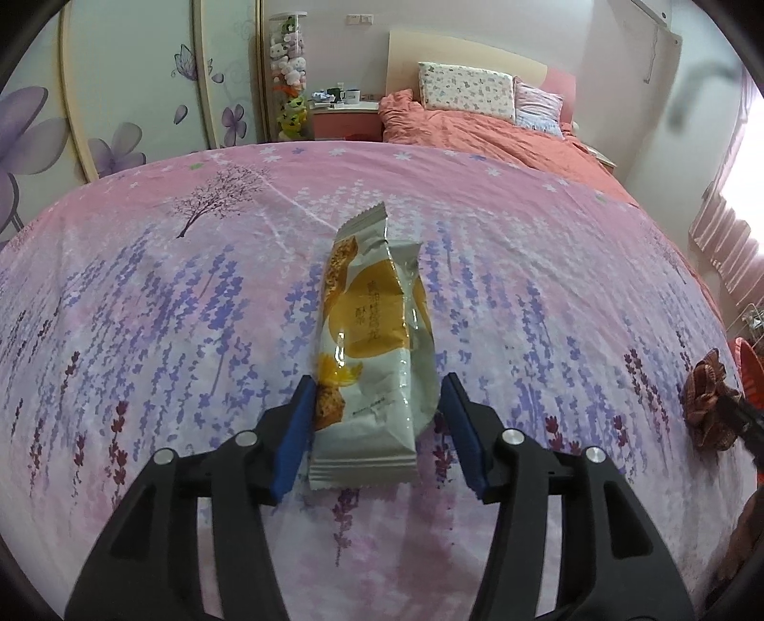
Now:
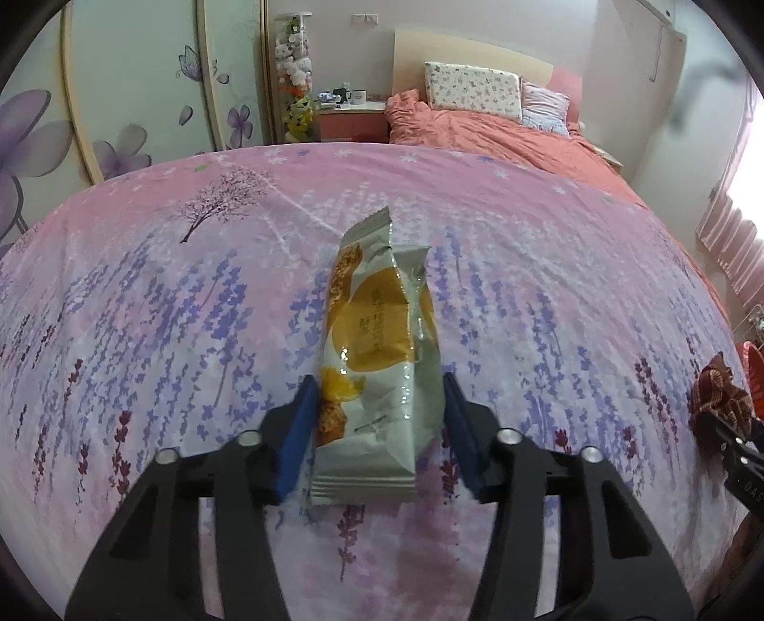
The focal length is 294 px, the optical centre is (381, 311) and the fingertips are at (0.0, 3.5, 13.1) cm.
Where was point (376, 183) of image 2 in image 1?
[370, 180]
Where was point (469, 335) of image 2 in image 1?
[460, 324]
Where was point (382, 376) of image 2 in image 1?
[379, 362]
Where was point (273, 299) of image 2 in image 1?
[269, 291]
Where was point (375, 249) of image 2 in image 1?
[371, 243]
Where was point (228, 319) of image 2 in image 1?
[225, 310]
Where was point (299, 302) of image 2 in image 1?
[294, 293]
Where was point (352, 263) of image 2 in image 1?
[348, 255]
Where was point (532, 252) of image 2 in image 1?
[522, 247]
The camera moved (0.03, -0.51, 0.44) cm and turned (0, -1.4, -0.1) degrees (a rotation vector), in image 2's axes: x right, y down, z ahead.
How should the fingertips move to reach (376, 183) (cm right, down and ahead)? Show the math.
Same point in image 1: (370, 180)
Lens distortion: small
Corrected for the turn = (370, 180) rotated by (0, 1.4, 0.1) degrees = (377, 180)
Disparity in y = 180 − 183 = -3 px, too small to triangulate
Depth ≈ 25.3 cm
Right of the camera ≈ -0.4 cm
Down from the camera ≈ -11.9 cm
From the fingertips = (right, down, depth) − fingertips = (-0.4, -11.9, 25.3) − (0.0, 3.5, 13.1) = (-0.4, -15.4, 12.2) cm
Would the fingertips close on that exact spot? no
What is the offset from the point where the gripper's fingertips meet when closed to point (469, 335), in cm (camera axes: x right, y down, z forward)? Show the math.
Same point in image 1: (460, 324)
Lens distortion: small
Corrected for the turn = (460, 324) rotated by (0, 1.4, 0.1) degrees = (468, 324)
Disparity in y = 324 − 335 = -11 px
Pixels from centre = 324 − 311 = 13 px
Depth = (focal length × move down − pixels from centre × move ahead) / disparity = (294 × (-0.51) − 13 × 0.44) / (-11) = (-149.94 − 5.72) / (-11) = -155.66 / (-11) = 14.2 cm
Right of the camera ≈ 4.4 cm
Down from the camera ≈ 1.2 cm
From the fingertips = (right, down, depth) − fingertips = (4.4, 1.2, 14.2) − (0.0, 3.5, 13.1) = (4.4, -2.3, 1.1) cm
Would the fingertips close on that exact spot? no
